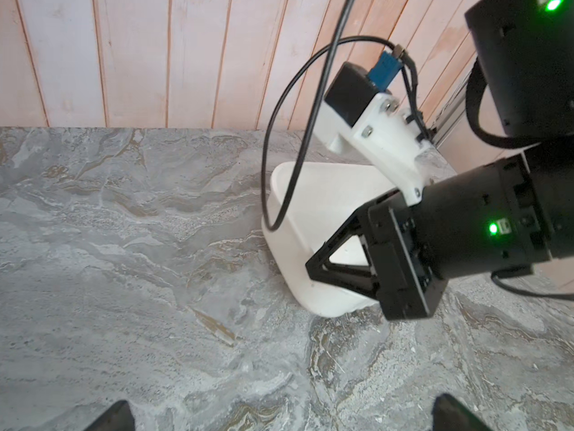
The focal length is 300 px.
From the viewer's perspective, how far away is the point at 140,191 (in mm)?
350

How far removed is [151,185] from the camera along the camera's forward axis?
0.360 m

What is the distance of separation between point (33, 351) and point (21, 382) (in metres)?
0.021

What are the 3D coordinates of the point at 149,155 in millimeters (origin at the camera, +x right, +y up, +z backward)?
(-175, 70, -388)

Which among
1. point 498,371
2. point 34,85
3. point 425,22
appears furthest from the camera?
point 425,22

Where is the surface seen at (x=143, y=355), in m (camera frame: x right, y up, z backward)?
(-0.121, -0.111, -0.248)

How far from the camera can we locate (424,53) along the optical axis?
1.870 ft

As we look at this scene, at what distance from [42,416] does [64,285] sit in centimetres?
9.8

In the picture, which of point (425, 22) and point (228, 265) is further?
point (425, 22)

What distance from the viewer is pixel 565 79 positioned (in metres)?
0.110

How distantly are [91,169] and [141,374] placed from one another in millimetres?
226

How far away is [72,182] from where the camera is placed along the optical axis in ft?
1.076

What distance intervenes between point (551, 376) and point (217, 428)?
0.437m

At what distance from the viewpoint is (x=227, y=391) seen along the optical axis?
252 millimetres

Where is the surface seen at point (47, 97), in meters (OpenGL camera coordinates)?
(-0.279, 0.127, -0.359)

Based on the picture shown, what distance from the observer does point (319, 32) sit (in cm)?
45.4

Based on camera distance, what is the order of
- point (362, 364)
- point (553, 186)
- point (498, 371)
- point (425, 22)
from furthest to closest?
point (425, 22) > point (498, 371) > point (362, 364) > point (553, 186)

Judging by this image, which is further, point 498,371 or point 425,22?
point 425,22

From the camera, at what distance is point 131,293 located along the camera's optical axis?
0.276 m

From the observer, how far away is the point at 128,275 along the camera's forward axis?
0.287 m

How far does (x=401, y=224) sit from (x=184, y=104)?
376 mm

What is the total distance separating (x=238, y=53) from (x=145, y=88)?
129 millimetres

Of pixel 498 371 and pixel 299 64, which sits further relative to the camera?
pixel 299 64
